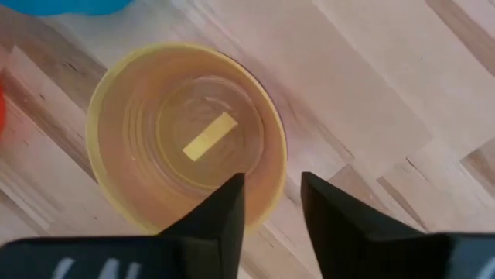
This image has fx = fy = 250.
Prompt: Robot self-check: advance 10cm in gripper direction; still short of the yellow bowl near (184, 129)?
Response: No

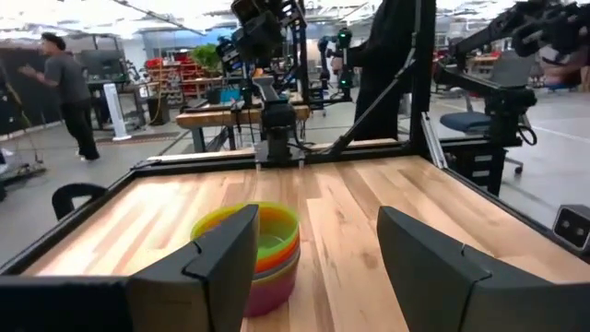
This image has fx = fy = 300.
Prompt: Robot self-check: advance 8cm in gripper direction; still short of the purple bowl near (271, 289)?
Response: Yes

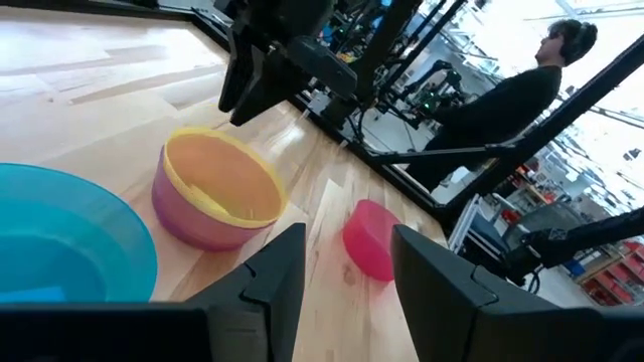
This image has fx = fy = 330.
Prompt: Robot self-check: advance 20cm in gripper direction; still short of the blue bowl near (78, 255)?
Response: No

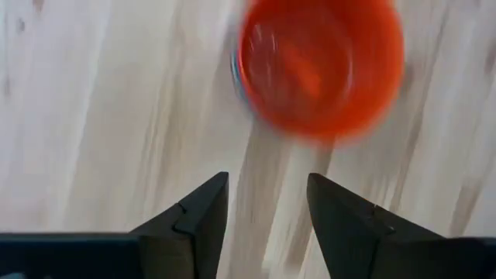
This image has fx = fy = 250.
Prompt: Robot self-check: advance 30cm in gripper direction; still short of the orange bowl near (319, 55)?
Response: No

